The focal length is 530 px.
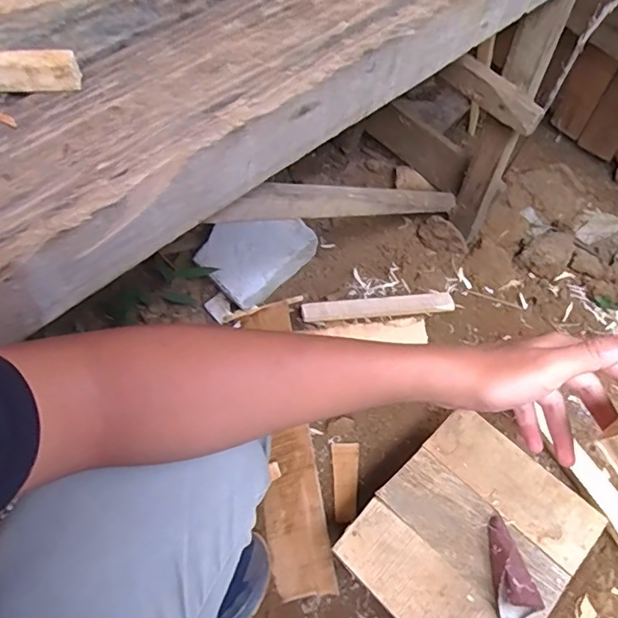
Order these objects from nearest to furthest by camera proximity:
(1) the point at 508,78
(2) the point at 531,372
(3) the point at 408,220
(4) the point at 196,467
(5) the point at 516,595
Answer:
(2) the point at 531,372 → (4) the point at 196,467 → (5) the point at 516,595 → (1) the point at 508,78 → (3) the point at 408,220

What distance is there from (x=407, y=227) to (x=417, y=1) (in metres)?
0.661

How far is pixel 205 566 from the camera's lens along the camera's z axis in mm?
409

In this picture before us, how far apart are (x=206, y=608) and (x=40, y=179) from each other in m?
0.345

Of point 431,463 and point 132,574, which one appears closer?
point 132,574

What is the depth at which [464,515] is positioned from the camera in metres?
0.663

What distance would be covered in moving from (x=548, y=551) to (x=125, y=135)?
65.2 cm

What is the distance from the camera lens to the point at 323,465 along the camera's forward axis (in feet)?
2.699

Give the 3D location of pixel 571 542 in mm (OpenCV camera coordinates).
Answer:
(325, 289, 641)

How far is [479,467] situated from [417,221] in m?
0.573

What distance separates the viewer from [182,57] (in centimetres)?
39.5

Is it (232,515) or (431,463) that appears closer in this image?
(232,515)

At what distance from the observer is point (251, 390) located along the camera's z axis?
34.2cm

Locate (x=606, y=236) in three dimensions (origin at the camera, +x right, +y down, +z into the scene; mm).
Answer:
(634, -154, 1111)

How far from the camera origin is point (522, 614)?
23.72 inches

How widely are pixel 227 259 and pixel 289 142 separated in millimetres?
592

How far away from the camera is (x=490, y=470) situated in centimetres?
69.1

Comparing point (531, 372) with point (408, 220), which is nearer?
point (531, 372)

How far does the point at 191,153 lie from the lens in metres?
0.369

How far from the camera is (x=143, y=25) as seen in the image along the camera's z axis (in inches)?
16.35

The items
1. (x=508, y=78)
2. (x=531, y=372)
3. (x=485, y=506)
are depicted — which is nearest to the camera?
(x=531, y=372)

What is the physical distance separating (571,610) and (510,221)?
709 mm

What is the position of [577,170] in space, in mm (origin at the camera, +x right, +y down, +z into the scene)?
(632, -326, 1231)
